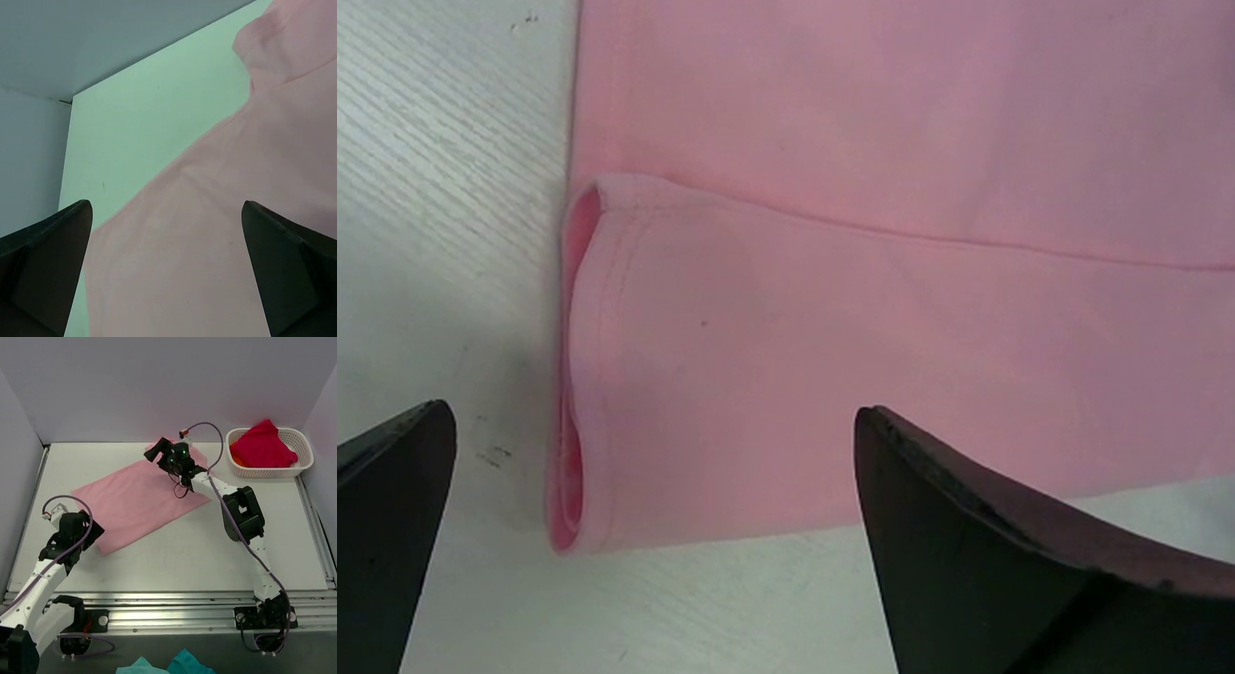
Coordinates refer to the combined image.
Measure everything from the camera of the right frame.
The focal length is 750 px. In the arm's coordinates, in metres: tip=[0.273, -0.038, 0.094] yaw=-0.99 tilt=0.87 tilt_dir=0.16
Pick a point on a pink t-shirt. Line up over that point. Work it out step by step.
Pink t-shirt: at (931, 135)
Spot straight below the gripper: (552, 363)
Gap right in the image ~ 0.138 m
Gap up in the image ~ 0.073 m
Image right, in the arm's axes = (cos(yaw), sin(yaw)) = (cos(-0.99), sin(-0.99)) = (0.549, -0.836)
Image up, in the arm's axes = (-sin(yaw), cos(yaw)) = (0.836, 0.549)
Move = gap right * image right + gap up * image up = 0.138 * (0.549, -0.836) + 0.073 * (0.836, 0.549) = (0.137, -0.075) m
Target = tip + move = (0.273, -0.038) + (0.137, -0.075) = (0.410, -0.113) m
Distance to move = sqrt(0.137**2 + (-0.075)**2) = 0.156 m
Already lined up (within 0.02 m)? 0.156 >= 0.02, so no
